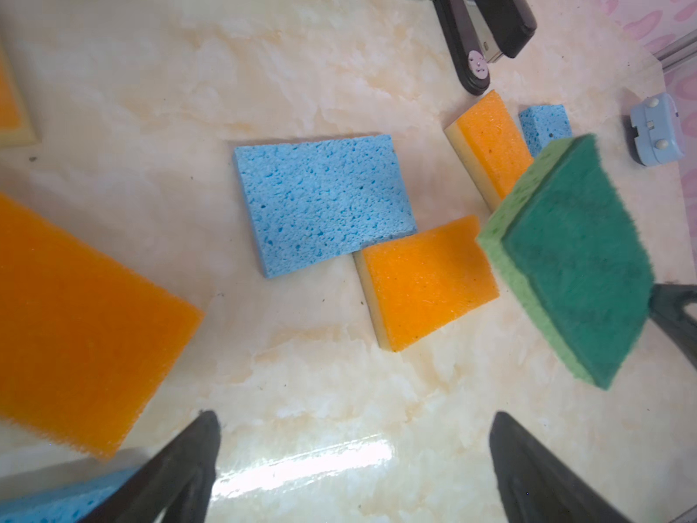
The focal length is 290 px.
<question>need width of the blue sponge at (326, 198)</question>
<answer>About 73 millimeters.</answer>
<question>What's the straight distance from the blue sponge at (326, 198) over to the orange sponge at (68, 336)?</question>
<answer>About 145 millimeters.</answer>
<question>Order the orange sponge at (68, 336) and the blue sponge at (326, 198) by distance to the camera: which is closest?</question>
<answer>The orange sponge.</answer>
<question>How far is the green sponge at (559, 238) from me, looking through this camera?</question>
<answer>About 145 millimeters.</answer>
